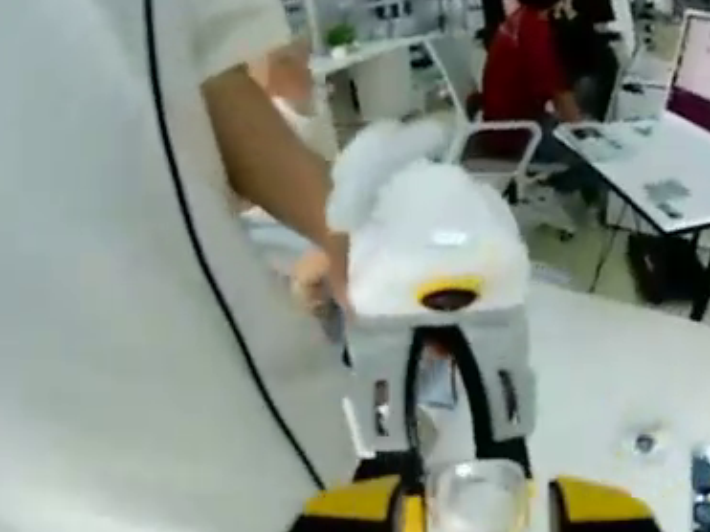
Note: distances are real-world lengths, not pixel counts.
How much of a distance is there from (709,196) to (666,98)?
0.346 meters

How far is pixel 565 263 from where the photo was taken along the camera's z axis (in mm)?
1670

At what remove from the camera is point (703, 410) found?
31.2 centimetres

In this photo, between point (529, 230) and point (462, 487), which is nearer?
point (462, 487)

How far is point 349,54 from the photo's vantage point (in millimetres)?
3566

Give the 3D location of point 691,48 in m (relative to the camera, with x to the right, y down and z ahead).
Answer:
(0.559, -0.430, 0.456)

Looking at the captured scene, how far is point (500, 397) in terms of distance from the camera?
171 mm

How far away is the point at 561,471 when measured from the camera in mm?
333

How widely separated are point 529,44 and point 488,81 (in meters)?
0.228

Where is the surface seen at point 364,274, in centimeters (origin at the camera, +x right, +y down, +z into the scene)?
(0.4, 0.3, 15.5)

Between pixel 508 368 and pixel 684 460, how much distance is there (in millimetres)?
327

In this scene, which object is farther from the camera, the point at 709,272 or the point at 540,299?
the point at 709,272

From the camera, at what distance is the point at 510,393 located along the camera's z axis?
172mm

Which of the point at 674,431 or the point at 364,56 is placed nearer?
the point at 674,431

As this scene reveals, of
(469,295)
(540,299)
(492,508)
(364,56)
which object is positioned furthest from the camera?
(364,56)

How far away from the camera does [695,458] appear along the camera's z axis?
0.275m

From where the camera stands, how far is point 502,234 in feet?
0.436

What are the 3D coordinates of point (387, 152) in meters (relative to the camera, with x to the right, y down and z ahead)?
(0.011, -0.044, 0.150)

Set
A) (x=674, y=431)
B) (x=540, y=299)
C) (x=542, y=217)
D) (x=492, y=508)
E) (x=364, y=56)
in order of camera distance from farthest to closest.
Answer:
(x=364, y=56)
(x=542, y=217)
(x=540, y=299)
(x=674, y=431)
(x=492, y=508)

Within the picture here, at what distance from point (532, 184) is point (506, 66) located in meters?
0.748

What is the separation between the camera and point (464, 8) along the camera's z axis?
14.553 ft

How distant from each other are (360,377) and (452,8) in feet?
18.360

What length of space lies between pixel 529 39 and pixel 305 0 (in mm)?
4279
